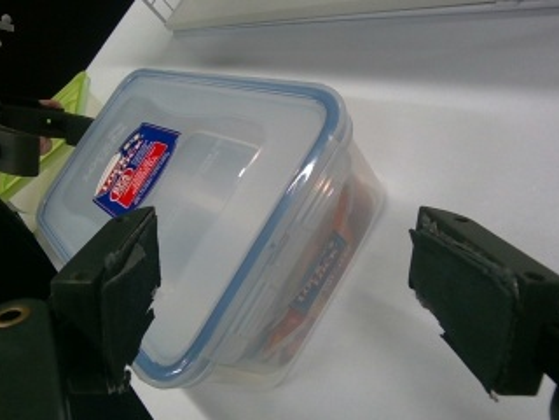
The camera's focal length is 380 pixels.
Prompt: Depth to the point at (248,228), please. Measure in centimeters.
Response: 12.8 cm.

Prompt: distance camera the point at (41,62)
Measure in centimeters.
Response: 90.6 cm.

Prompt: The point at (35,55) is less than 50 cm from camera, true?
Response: No.

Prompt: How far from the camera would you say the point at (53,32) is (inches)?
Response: 35.3 in.

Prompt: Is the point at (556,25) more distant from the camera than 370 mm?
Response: No.

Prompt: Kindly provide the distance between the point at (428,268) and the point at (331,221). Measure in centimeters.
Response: 5.9 cm.

